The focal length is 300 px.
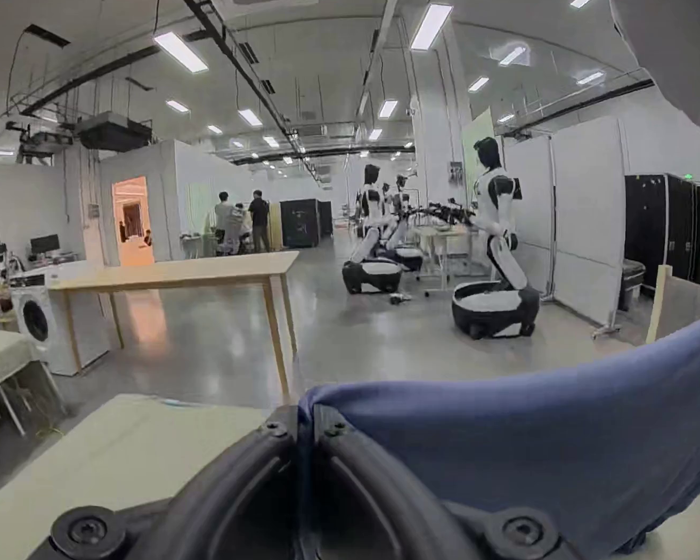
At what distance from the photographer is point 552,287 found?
2.89 meters

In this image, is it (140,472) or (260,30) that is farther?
(260,30)

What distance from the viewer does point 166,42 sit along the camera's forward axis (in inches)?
96.22

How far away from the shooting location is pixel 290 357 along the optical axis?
2228mm

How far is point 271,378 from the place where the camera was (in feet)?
6.20

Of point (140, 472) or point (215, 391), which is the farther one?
point (215, 391)

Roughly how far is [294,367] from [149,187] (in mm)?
6193

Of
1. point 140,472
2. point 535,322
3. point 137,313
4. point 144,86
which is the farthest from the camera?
point 144,86

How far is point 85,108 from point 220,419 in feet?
26.73

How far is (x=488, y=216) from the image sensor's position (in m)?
2.16

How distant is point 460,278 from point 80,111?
8.61 m

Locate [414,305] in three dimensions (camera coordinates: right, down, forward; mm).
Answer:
(685, 270, 3181)

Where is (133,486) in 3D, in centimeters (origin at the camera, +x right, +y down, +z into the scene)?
(-47.1, 48.3, 45.9)

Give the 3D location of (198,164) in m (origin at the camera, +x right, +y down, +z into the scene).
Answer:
(-3.672, -2.906, 6.503)

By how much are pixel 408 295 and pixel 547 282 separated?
1623mm

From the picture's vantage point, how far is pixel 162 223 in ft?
19.42

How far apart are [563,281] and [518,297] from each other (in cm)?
106.9

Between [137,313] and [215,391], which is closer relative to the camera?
[215,391]

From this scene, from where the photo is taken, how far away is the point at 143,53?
2.79 m

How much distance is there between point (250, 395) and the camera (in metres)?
1.69

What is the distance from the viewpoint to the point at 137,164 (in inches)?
218.71

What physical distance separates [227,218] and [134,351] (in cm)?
402.9

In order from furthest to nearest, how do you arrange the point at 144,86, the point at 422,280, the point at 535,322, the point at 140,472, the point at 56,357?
the point at 144,86, the point at 422,280, the point at 535,322, the point at 56,357, the point at 140,472
